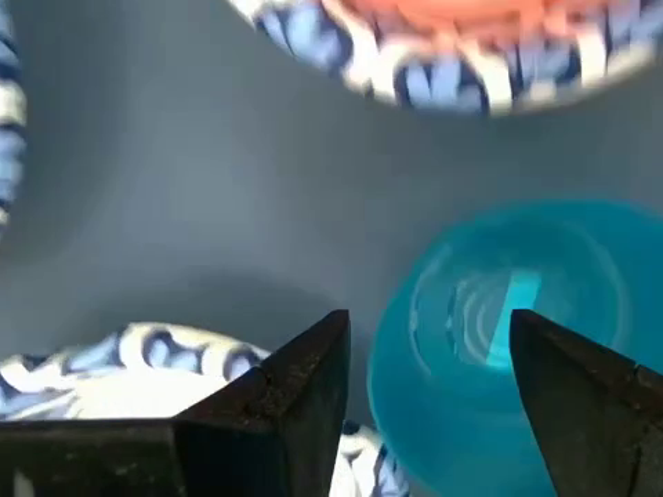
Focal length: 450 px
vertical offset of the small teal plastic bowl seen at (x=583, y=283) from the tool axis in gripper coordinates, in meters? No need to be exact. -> Down by 0.02 m.
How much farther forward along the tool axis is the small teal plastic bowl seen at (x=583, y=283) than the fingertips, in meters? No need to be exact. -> 0.07 m.
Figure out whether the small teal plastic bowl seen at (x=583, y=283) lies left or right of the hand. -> Right.
